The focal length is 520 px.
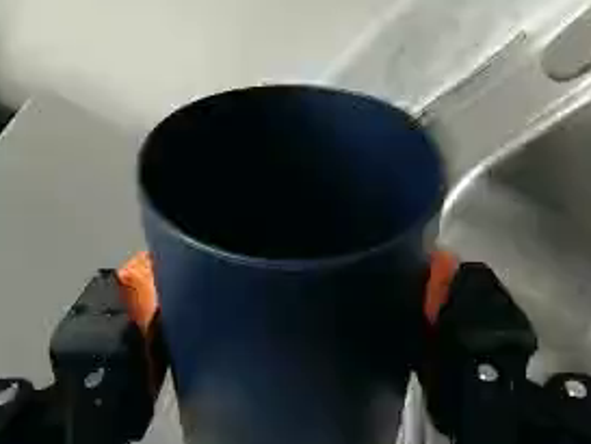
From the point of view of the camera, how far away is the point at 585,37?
35.6 centimetres

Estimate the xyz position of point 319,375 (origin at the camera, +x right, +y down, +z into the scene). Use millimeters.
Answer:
(5, 34, 125)

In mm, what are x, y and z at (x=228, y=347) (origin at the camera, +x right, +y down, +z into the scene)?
(-15, 26, 116)

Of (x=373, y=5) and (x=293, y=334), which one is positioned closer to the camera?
(x=293, y=334)

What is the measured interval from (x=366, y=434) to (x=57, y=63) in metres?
0.579

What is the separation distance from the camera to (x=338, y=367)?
124mm

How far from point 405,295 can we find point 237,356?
40mm

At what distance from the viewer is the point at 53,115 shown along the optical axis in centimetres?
51.3

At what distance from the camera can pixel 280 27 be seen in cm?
50.1

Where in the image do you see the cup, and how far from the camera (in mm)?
[289,434], 137 mm

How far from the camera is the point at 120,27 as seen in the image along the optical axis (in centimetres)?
52.8

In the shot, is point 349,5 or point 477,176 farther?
point 349,5

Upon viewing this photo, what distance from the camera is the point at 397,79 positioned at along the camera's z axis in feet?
1.630

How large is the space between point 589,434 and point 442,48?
0.411 metres

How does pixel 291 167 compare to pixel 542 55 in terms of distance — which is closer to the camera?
pixel 291 167

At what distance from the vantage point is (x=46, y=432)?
4.82 inches

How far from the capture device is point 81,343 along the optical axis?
0.410ft

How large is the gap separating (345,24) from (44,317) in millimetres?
375
